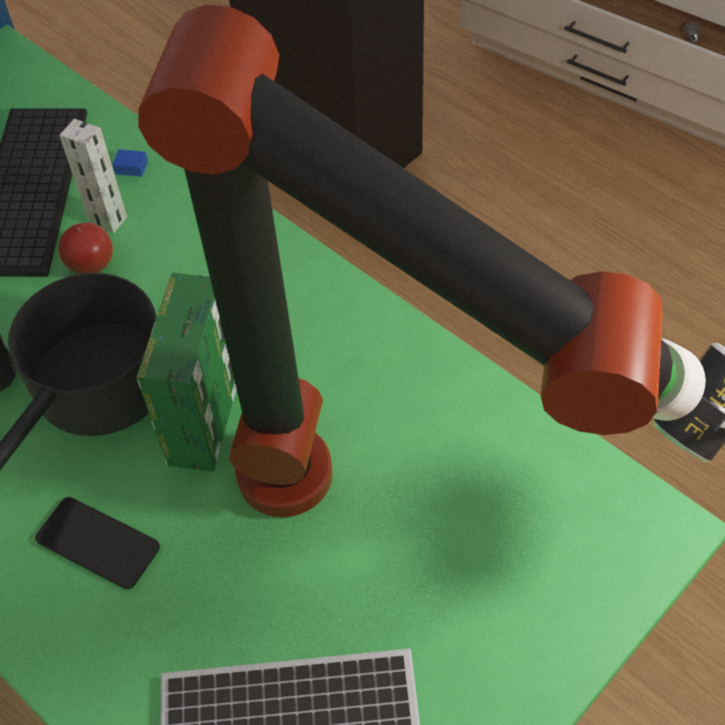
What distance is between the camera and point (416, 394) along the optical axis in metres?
1.620

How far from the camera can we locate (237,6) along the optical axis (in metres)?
2.830

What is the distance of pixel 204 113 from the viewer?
948 mm

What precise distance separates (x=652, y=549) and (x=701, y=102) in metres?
1.735

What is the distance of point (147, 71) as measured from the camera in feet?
11.006

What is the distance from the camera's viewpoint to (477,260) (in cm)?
96.8

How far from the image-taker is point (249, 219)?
1.086m

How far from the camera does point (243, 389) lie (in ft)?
4.357

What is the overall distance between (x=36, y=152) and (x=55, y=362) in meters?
0.421

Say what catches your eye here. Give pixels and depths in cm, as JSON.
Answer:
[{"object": "box", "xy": [188, 375], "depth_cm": 138.9}, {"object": "pot", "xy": [80, 354], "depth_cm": 167.4}]

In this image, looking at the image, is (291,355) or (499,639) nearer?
(291,355)

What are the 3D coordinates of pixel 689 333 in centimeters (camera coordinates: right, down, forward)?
(77.9, -6.8, 275.6)

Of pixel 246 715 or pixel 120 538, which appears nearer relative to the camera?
pixel 246 715

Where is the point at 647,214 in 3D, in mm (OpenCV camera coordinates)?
(733, -379, 2974)

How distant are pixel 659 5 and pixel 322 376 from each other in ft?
5.956

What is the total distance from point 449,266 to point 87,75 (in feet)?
8.675

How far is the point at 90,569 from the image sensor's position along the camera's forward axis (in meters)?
1.476
